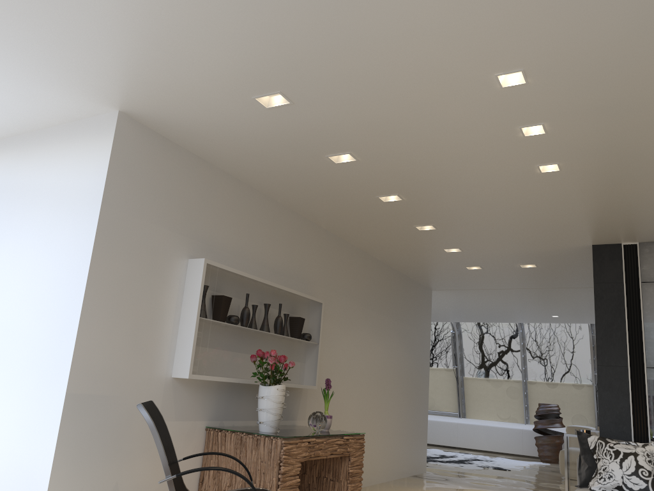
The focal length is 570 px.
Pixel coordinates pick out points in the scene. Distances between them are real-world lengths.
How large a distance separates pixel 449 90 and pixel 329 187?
1.95 m

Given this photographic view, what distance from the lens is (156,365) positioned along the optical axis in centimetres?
417

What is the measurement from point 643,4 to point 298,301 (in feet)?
12.7

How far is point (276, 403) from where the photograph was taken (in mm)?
4489

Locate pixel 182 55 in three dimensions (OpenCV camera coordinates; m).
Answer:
(-0.83, -1.09, 3.25)

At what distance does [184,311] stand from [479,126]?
2.57 meters

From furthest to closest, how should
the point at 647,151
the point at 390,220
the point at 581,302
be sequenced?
the point at 581,302 > the point at 390,220 > the point at 647,151

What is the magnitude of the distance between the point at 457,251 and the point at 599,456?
2.76 metres

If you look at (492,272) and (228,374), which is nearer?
(228,374)

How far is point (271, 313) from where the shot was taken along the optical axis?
17.0 ft

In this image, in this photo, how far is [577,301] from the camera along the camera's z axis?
31.3ft

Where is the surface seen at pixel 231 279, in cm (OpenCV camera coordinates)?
(-79, 28, 471)

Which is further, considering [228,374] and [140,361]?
[228,374]

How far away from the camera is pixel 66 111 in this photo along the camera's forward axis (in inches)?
161

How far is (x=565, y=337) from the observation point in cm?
1315

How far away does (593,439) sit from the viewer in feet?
17.3

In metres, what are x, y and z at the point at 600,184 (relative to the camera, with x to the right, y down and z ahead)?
(2.22, -0.50, 4.60)

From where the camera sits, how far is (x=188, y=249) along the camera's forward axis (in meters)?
4.53

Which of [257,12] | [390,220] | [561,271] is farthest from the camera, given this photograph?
[561,271]

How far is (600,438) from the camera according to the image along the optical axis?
17.1 feet

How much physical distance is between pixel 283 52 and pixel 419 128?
1.19m

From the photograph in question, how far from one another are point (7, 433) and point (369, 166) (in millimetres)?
3195

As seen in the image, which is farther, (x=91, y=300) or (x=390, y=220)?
(x=390, y=220)
